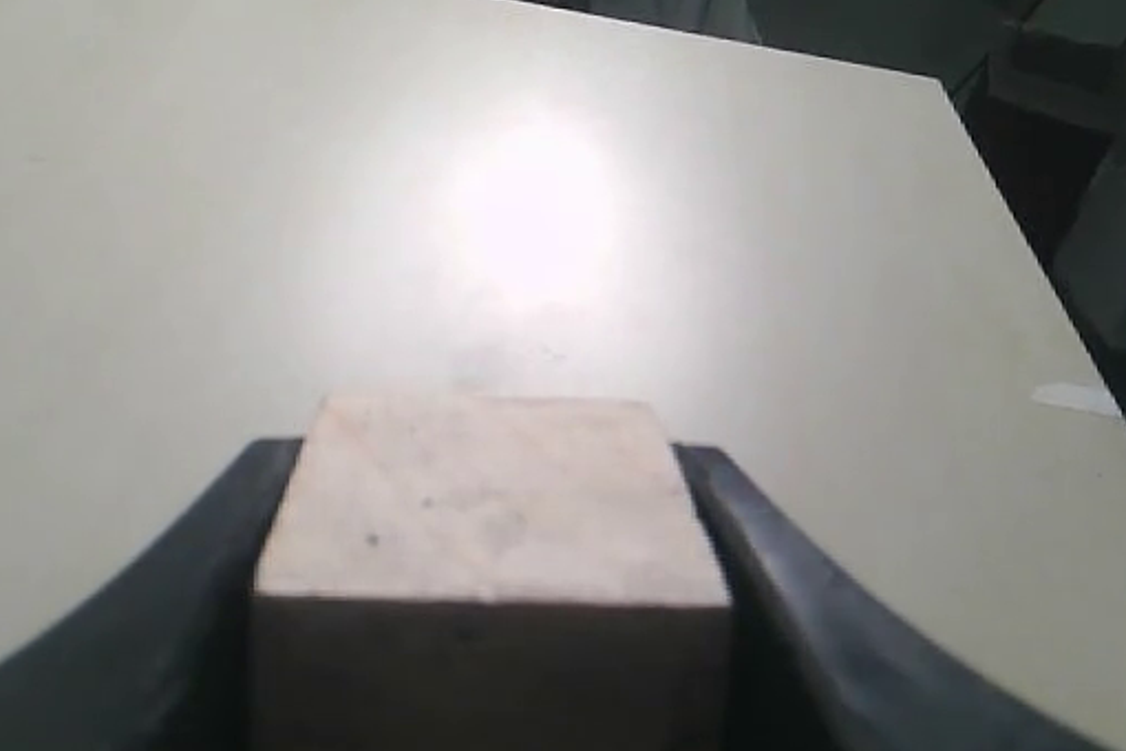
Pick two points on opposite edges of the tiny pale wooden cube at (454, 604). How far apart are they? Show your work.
Actual size ≈ 3.7 cm
Edge pixels: (255, 604), (727, 604)
Size in the image = 727 - 255 = 472 px
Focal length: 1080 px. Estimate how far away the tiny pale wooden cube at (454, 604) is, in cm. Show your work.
Depth = focal length * actual size / size in the image = 1080 * 3.7 / 472 = 8.5 cm
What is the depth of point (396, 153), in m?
0.628
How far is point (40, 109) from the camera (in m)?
0.610
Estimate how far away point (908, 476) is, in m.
0.464
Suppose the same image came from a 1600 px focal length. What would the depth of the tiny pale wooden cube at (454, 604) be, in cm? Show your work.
Depth = focal length * actual size / size in the image = 1600 * 3.7 / 472 = 12.5 cm
